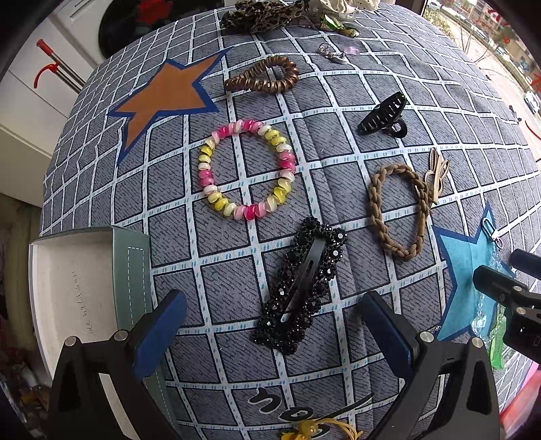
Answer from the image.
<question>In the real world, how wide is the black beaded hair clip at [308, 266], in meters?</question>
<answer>It's about 0.028 m across.</answer>
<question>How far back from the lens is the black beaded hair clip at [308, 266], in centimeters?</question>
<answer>I'd estimate 11.3 cm.</answer>
